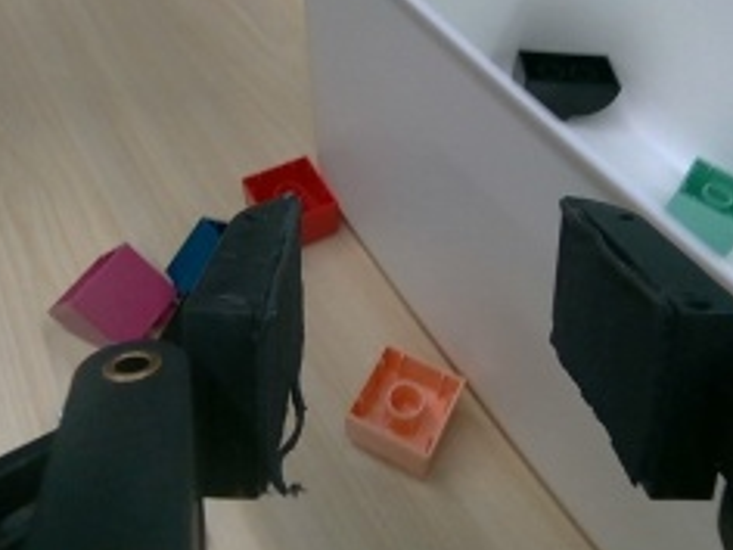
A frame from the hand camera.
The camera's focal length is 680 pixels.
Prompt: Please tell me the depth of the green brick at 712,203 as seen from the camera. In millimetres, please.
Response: 289 millimetres

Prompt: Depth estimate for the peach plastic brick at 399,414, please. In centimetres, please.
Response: 22.8 centimetres

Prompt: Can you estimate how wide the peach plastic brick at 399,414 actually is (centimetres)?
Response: 3.2 centimetres

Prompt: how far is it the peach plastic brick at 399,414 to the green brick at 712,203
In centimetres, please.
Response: 16.6 centimetres

